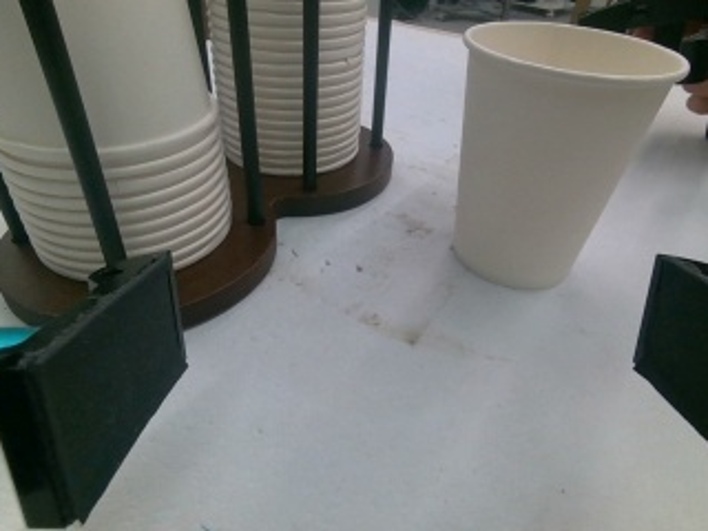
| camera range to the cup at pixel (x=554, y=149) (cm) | 16.0 |
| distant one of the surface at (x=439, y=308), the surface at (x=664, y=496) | surface at (x=439, y=308) |
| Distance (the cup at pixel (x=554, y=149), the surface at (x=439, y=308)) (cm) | 7.2 |
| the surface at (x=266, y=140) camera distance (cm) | 23.4 |
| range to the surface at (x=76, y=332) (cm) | 6.4 |
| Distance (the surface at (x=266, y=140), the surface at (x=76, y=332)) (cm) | 18.4 |
